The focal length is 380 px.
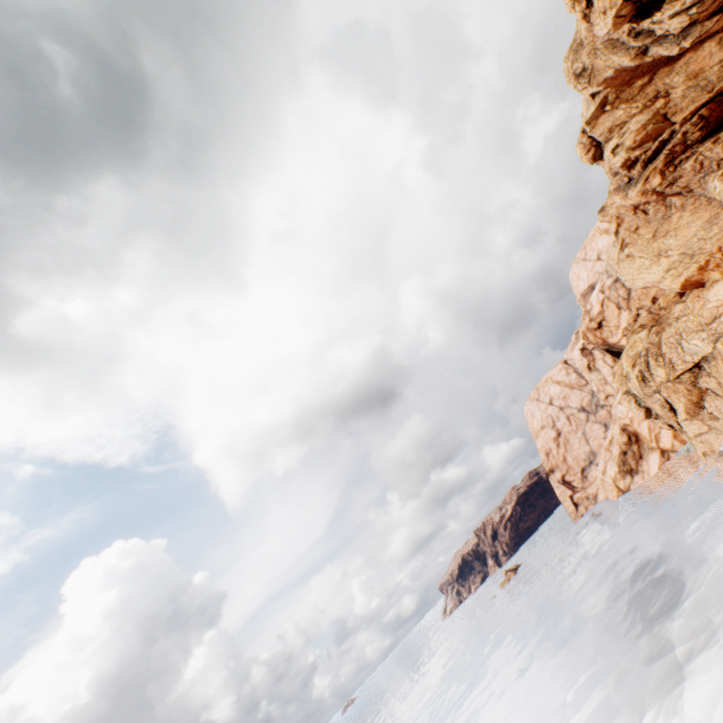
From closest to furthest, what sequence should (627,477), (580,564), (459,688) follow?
(580,564) < (459,688) < (627,477)

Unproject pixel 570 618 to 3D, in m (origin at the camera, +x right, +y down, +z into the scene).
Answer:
(23.61, 28.86, 42.03)

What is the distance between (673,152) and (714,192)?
21.2 feet

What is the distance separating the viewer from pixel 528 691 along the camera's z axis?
120ft

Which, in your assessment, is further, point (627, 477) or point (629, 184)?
point (627, 477)

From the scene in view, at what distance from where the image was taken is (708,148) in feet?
115

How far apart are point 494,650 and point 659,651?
42.8 m

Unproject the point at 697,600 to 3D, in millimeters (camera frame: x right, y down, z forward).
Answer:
(22717, 16118, 25044)

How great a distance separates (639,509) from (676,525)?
16.8m

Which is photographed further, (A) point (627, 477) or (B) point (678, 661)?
(A) point (627, 477)

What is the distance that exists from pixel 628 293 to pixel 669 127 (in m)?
36.3

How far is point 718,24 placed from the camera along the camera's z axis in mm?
23496

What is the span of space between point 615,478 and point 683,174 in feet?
169

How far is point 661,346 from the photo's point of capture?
165ft

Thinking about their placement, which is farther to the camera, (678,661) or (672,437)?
(672,437)

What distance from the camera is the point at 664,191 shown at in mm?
40412

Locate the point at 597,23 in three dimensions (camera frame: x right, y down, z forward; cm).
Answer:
(1503, -2141, 2378)

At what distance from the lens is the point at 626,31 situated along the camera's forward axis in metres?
25.6

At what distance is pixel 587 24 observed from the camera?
2602cm

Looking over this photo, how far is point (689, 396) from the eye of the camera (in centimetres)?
4672

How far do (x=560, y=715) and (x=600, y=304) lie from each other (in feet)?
214

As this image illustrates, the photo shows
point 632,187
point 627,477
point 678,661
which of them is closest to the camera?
point 678,661

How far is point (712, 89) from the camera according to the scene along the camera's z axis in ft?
102
